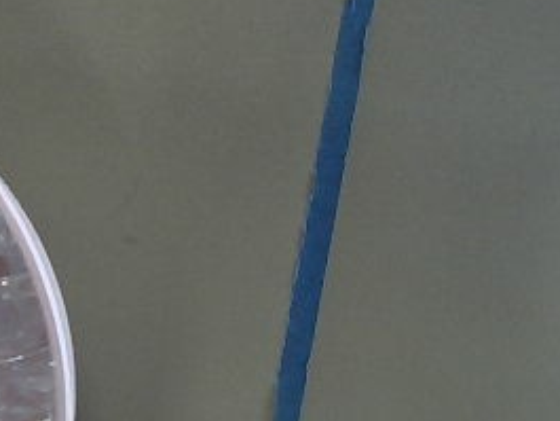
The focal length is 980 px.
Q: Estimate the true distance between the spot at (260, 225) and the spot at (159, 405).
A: The real-world distance between the spot at (260, 225) and the spot at (159, 405) is approximately 7.1 cm.
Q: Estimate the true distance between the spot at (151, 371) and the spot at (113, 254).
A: The real-world distance between the spot at (151, 371) and the spot at (113, 254) is approximately 4.2 cm.
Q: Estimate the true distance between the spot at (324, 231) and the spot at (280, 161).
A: The real-world distance between the spot at (324, 231) and the spot at (280, 161) is approximately 2.8 cm.
